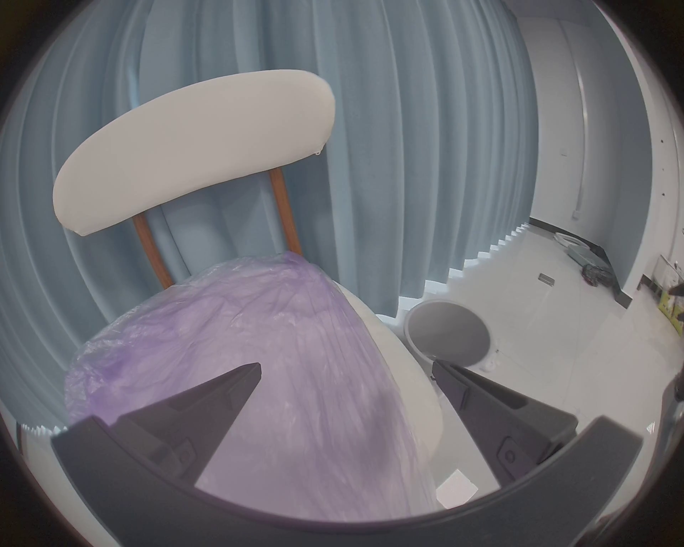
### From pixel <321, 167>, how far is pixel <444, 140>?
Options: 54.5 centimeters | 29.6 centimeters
54.5 centimeters

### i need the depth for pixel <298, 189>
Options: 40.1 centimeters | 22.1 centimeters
40.1 centimeters

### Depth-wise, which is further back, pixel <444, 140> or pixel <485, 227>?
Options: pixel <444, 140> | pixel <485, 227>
pixel <485, 227>

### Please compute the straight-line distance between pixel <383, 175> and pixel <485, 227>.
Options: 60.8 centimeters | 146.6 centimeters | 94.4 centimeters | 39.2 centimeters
94.4 centimeters

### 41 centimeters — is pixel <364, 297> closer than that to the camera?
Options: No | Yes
No

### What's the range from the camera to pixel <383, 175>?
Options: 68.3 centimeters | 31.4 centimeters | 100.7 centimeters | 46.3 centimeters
46.3 centimeters

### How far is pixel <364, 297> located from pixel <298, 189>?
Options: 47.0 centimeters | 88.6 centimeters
47.0 centimeters

